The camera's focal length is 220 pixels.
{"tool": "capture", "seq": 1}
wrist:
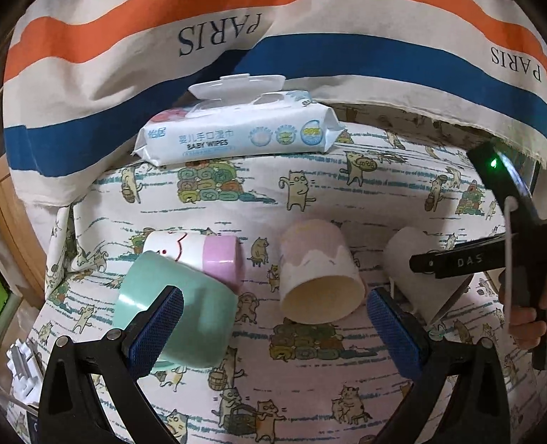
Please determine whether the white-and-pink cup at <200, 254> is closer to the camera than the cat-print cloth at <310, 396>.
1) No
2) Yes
1) No
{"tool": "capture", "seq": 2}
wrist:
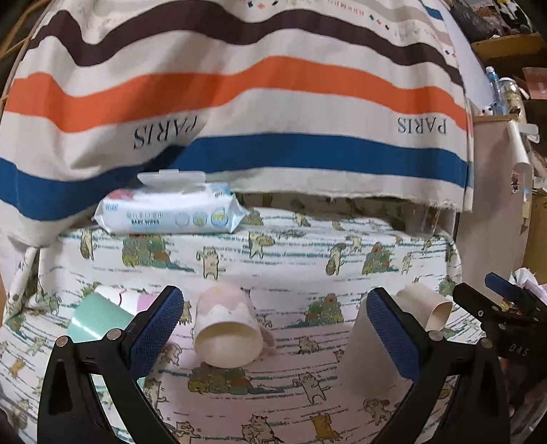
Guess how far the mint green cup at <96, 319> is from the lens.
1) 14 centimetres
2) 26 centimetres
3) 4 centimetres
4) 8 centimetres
1) 14 centimetres
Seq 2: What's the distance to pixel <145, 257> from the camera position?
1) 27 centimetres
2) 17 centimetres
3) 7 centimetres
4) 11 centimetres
1) 27 centimetres
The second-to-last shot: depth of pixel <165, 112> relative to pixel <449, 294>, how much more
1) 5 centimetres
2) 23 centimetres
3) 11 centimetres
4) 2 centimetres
1) 5 centimetres
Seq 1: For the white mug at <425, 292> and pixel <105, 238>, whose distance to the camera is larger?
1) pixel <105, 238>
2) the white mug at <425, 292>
1) pixel <105, 238>
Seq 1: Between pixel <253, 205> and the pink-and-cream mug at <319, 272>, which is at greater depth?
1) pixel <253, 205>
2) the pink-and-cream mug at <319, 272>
1) pixel <253, 205>
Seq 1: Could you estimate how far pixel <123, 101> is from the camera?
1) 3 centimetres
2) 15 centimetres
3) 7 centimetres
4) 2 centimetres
2) 15 centimetres
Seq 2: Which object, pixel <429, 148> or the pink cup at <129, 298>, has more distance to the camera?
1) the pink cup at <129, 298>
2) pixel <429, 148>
2) pixel <429, 148>
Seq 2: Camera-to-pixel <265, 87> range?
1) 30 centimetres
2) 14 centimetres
1) 30 centimetres
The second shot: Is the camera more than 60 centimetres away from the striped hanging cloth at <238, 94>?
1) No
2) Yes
1) No
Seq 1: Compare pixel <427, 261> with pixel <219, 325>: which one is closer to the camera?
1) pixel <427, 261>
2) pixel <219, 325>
2) pixel <219, 325>
